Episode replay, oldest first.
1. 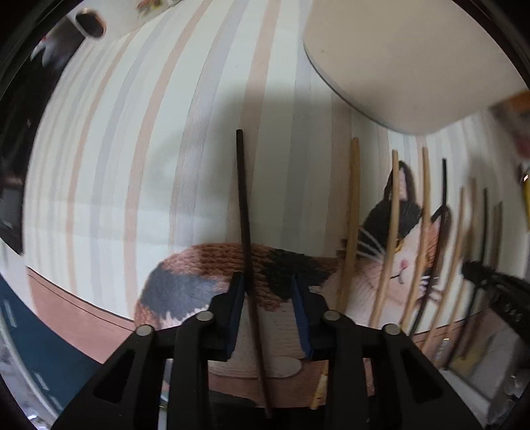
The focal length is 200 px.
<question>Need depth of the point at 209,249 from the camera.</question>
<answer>approximately 13cm</answer>
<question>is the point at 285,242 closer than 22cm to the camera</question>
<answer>yes</answer>
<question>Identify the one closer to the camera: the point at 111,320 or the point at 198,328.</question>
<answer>the point at 198,328</answer>
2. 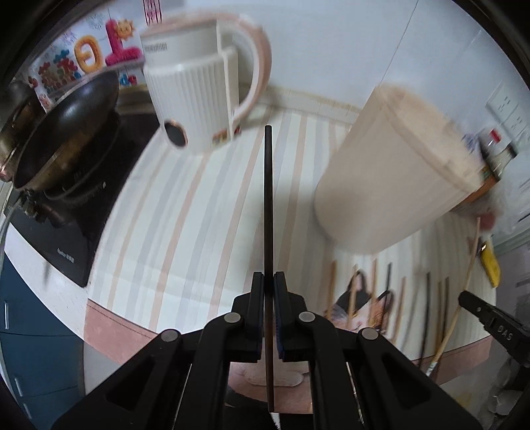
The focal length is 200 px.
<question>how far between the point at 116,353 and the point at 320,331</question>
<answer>approximately 38cm</answer>
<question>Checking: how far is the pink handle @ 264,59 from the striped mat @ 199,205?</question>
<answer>approximately 22cm</answer>
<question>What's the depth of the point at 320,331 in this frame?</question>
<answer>approximately 7cm</answer>
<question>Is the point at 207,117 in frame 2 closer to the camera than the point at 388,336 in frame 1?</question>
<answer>no</answer>
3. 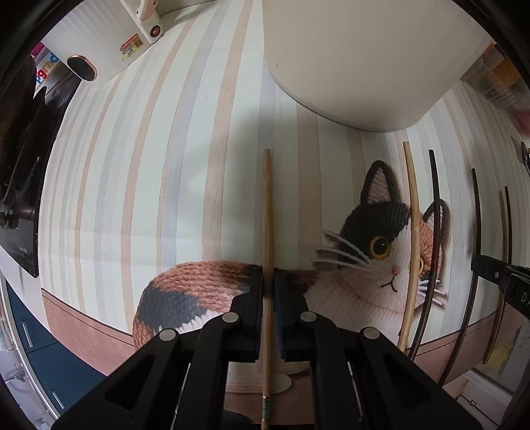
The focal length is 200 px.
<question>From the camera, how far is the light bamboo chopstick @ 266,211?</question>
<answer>approximately 13cm</answer>
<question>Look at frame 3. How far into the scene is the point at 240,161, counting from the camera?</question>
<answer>approximately 14cm</answer>
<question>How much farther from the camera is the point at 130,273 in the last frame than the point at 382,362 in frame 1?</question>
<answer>9cm</answer>
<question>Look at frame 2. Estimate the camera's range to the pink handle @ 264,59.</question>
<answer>approximately 18cm</answer>
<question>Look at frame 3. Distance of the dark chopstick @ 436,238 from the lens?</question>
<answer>approximately 12cm</answer>
